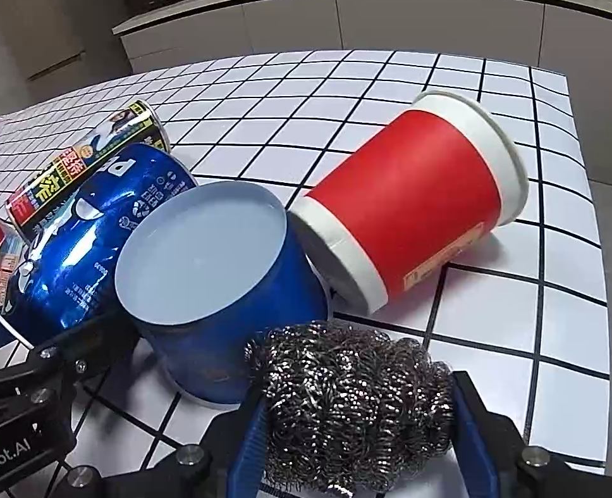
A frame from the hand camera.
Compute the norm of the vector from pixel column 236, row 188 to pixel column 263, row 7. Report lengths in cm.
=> ~160.5 cm
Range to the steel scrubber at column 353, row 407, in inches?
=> About 3.5 in.
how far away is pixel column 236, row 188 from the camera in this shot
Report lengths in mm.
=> Estimated at 149 mm.
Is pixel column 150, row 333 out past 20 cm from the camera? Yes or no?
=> No
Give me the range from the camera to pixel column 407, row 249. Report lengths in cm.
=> 12.9 cm from the camera.
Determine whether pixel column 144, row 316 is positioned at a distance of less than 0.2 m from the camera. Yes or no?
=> Yes
